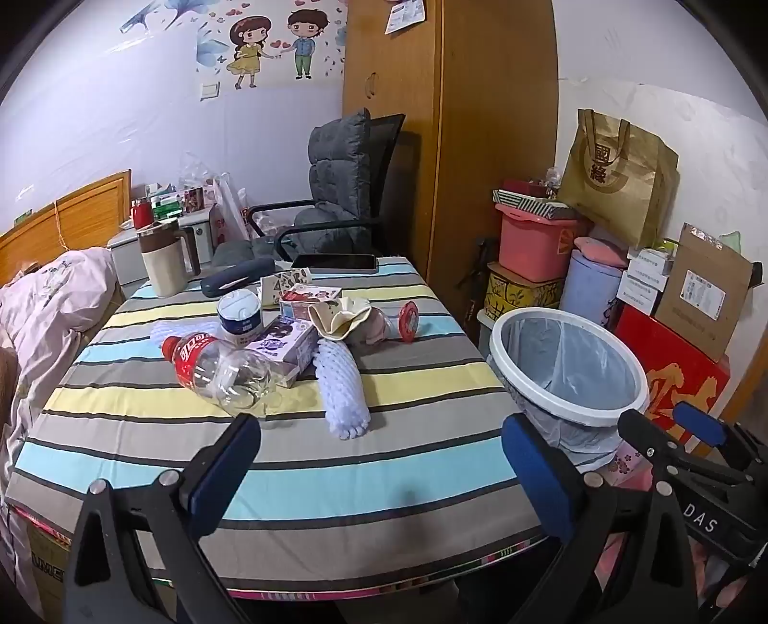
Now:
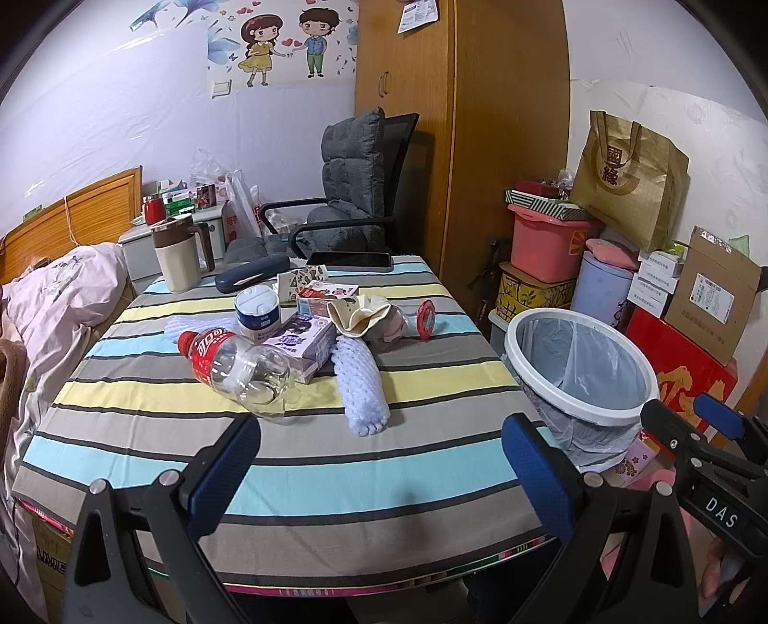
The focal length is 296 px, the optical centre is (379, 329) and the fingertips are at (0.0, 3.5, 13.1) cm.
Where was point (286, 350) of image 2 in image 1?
[267, 354]
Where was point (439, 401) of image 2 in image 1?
[421, 403]
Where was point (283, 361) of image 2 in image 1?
[264, 365]
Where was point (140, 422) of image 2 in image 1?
[127, 428]
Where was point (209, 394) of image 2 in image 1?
[193, 398]
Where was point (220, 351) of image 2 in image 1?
[202, 356]
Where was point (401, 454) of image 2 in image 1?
[383, 458]
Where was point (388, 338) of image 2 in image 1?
[370, 341]
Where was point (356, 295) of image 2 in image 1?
[339, 298]
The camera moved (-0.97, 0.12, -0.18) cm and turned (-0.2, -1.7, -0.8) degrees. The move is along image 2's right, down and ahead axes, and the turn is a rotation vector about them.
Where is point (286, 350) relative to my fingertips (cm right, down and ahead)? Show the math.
Match in image 1: (267, 354)
Lens distortion: small
With the camera's turn undone = (267, 354) rotated by (0.2, 1.7, 0.8) degrees = (277, 351)
Shift in x = 277 - 286 = -9 px, too small to triangulate
Estimated depth ≈ 26.8 cm
Right of the camera ≈ -8.8 cm
Down from the camera ≈ 1.9 cm
From the fingertips = (right, down, depth) - fingertips = (-8.8, 1.9, 26.8) - (0.0, 3.5, 13.1) = (-8.8, -1.6, 13.7) cm
If I closed now, would that point be between the fingertips? no
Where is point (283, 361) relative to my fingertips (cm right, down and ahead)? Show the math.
Match in image 1: (264, 365)
Lens distortion: too large to triangulate
Estimated depth ≈ 23.0 cm
Right of the camera ≈ -7.8 cm
Down from the camera ≈ 2.6 cm
From the fingertips = (right, down, depth) - fingertips = (-7.8, 2.6, 23.0) - (0.0, 3.5, 13.1) = (-7.8, -0.9, 9.9) cm
If I closed now, would that point be between the fingertips? no
